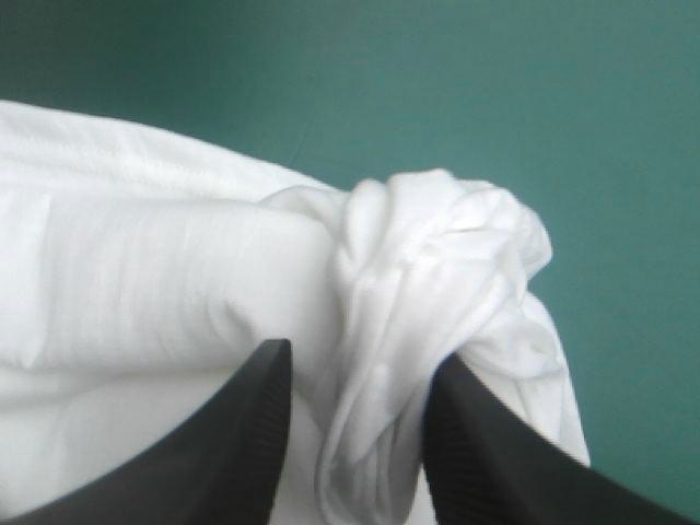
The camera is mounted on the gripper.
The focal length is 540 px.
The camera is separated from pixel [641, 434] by 18.7 cm.
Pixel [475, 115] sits 19.1 cm from the camera.
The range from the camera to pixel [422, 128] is 19.0 cm.
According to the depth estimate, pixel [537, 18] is 19.3 cm from the camera.
